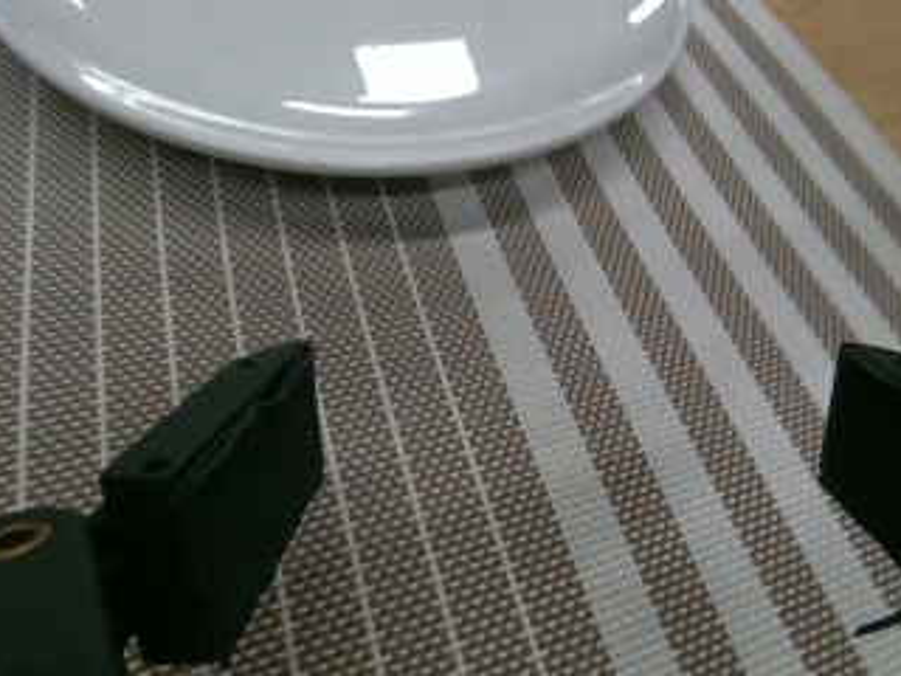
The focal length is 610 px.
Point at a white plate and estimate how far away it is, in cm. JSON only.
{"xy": [344, 71], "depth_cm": 16.9}
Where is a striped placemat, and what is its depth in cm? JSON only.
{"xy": [513, 466], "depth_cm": 12.2}
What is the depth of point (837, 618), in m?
0.116
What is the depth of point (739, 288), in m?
0.155
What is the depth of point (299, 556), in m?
0.107
